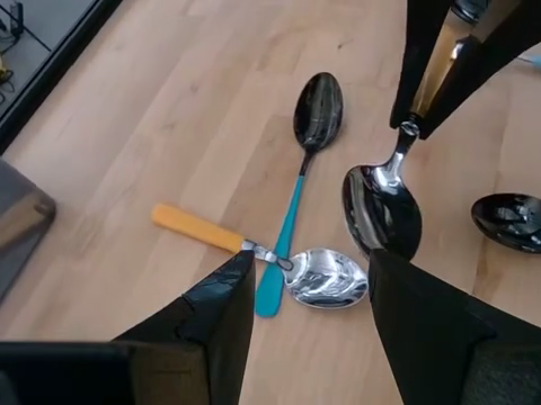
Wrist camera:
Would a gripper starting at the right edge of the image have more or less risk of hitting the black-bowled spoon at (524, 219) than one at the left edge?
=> more
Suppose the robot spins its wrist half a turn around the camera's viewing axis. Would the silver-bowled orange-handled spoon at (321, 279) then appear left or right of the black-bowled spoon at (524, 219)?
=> right
